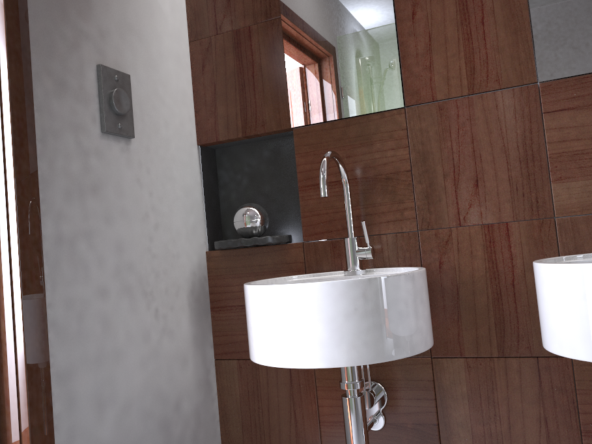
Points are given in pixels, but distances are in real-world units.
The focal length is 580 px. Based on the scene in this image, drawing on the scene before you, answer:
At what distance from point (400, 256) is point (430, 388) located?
335 millimetres

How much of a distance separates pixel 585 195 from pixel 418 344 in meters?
0.53

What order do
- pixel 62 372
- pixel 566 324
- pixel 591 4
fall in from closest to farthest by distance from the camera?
pixel 566 324
pixel 62 372
pixel 591 4

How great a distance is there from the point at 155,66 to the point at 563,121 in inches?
41.2

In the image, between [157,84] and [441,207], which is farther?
[157,84]

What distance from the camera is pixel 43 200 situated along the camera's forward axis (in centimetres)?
117

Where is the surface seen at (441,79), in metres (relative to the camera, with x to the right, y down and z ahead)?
(0.36, -0.36, 1.44)

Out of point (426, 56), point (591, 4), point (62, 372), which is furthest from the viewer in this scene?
point (426, 56)

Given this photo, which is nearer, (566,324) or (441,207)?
(566,324)

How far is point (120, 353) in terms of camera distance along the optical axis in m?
1.33

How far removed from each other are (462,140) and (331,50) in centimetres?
43

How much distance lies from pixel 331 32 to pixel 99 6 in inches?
23.5

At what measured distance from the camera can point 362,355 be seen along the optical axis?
1.12 m

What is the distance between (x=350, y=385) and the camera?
1338 mm

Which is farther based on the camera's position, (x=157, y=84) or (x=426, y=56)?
(x=157, y=84)

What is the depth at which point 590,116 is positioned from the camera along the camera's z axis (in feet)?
4.31

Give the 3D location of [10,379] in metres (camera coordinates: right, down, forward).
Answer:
(-0.54, 0.30, 1.10)

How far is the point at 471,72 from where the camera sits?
4.64 feet

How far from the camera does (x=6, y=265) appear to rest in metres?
1.11

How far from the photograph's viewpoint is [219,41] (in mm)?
1696

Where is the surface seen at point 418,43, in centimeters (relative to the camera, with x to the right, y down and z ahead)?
(31, -45, 146)

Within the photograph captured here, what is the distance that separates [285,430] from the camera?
1602mm

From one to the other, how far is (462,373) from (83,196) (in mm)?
984
